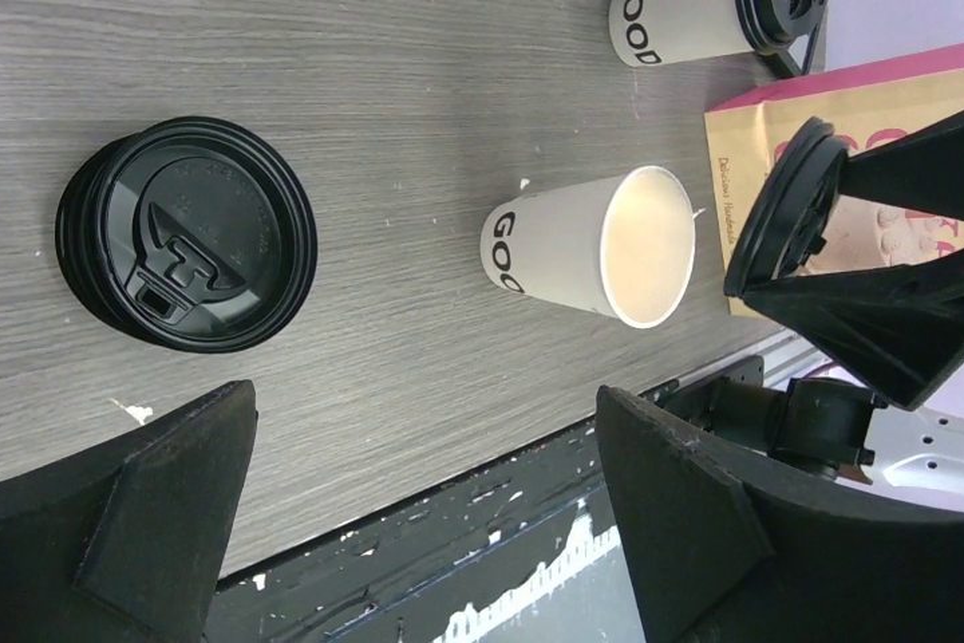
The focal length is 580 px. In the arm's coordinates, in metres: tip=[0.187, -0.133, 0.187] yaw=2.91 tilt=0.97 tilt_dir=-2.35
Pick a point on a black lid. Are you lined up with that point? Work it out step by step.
Black lid: pixel (184, 221)
Going straight down, the gripper lands at: (259, 348)
Error right in the picture ≈ -0.027 m
Error up in the picture ≈ 0.051 m
Picture right, in the arm's axes = (cos(yaw), sin(yaw)) = (cos(2.91), sin(2.91)) = (-0.973, 0.230)
Picture up, in the arm's axes = (-sin(yaw), cos(yaw)) = (-0.230, -0.973)
Move = error right × picture right + error up × picture up = -0.027 × (-0.973, 0.230) + 0.051 × (-0.230, -0.973) = (0.015, -0.056) m
Target = tip + move = (0.187, -0.133) + (0.015, -0.056) = (0.202, -0.189) m
Distance to move = √(0.015² + (-0.056)²) = 0.058 m
Lined up (within 0.02 m)? 0.058 ≥ 0.02, so no
